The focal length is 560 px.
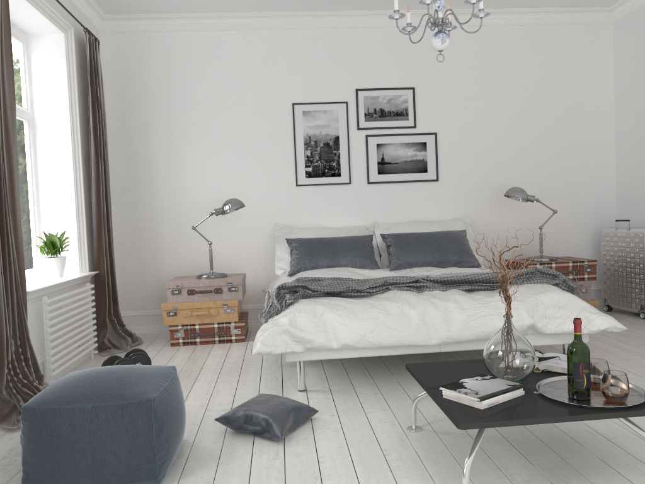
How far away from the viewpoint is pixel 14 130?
10.7ft

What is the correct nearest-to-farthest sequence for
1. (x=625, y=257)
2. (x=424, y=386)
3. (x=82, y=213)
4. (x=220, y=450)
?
(x=424, y=386) < (x=220, y=450) < (x=82, y=213) < (x=625, y=257)

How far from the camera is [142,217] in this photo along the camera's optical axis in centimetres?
541

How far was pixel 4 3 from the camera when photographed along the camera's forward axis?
3230 mm

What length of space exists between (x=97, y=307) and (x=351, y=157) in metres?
2.71

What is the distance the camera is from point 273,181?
5.49 metres

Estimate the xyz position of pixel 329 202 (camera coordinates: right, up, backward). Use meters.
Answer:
(0.07, 0.39, -5.54)

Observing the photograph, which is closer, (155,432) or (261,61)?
(155,432)

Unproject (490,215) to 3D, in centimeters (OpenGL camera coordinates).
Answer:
(171, 27, -568)

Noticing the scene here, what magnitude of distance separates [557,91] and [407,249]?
7.88ft

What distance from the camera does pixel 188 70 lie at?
539cm

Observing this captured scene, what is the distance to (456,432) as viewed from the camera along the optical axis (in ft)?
8.67

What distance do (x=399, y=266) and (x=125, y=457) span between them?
3.18 meters

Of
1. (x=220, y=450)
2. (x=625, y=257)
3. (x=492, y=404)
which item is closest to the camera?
(x=492, y=404)

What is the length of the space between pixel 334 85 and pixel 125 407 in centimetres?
409

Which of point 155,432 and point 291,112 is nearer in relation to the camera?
point 155,432

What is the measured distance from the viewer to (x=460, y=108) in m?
5.61

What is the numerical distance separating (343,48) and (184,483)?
440cm

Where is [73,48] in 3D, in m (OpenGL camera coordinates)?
(-2.04, 1.58, -4.57)

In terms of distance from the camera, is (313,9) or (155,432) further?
(313,9)

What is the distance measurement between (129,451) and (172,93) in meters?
3.99

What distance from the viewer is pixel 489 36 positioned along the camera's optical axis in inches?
221

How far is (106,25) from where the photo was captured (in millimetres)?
5286
